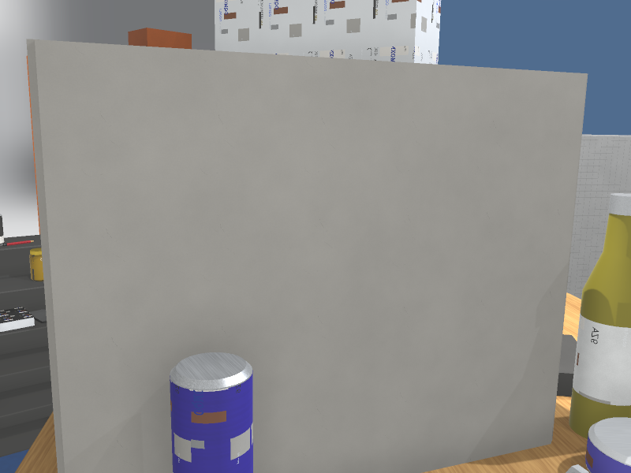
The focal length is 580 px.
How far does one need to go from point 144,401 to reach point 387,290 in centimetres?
19.4

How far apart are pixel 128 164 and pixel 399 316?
0.762ft

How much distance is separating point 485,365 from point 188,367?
0.854 feet

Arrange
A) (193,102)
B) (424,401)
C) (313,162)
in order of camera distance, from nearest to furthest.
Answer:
(193,102), (313,162), (424,401)

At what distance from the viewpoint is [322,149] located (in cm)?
41.0

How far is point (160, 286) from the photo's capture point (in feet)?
1.269

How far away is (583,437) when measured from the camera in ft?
1.822

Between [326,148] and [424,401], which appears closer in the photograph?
[326,148]

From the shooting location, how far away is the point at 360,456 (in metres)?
0.469

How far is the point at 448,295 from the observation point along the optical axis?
1.546 ft

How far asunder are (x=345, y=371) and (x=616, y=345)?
26.1 cm

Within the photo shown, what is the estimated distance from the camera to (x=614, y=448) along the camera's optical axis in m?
0.470

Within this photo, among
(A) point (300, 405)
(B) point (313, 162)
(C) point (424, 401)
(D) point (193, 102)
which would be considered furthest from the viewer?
(C) point (424, 401)

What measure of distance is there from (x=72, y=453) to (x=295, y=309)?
177 mm

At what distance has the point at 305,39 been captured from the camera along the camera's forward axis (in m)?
0.493

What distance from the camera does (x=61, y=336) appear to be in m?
0.370

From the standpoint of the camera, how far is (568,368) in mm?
646

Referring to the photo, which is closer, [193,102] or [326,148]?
[193,102]

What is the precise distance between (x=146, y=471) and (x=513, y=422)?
1.042ft

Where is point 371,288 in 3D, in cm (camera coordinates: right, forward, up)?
(4.3, 44.5, -4.0)

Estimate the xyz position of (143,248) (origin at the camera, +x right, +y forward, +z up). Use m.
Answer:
(-0.112, 0.378, -0.008)

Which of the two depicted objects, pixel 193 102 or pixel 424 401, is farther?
pixel 424 401

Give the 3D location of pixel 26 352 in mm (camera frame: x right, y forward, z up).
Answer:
(-1128, 2269, -454)
